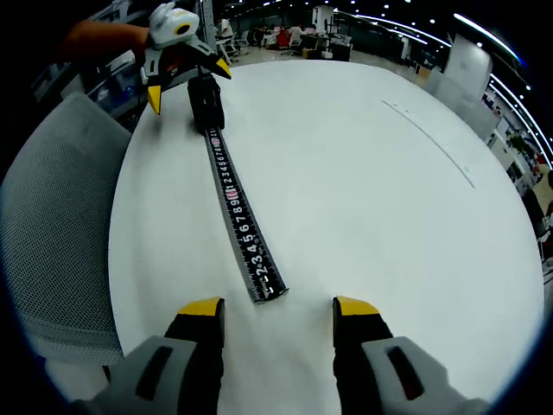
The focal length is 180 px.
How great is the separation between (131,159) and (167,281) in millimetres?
242

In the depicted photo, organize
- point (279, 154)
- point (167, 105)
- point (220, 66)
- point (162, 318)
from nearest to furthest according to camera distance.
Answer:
point (162, 318) < point (279, 154) < point (220, 66) < point (167, 105)

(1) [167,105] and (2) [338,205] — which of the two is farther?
(1) [167,105]

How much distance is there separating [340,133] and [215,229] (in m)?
0.218

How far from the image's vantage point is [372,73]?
52.3cm

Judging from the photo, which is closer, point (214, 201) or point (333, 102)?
point (214, 201)

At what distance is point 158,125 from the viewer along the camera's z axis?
0.931 ft

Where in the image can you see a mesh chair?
[60, 216]

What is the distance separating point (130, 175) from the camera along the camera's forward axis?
210mm

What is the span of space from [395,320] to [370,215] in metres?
0.107

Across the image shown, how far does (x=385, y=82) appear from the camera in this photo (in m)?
0.469

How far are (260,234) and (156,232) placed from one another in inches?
4.58

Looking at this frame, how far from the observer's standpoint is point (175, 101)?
0.349 m

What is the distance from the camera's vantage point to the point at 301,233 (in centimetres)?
16.3

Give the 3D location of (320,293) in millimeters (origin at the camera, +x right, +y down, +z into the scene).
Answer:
(32, 65, 135)

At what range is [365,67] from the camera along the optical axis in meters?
0.597

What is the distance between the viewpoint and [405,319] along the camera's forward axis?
0.378ft

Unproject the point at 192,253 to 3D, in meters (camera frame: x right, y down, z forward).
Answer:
(-0.081, 0.037, 0.152)
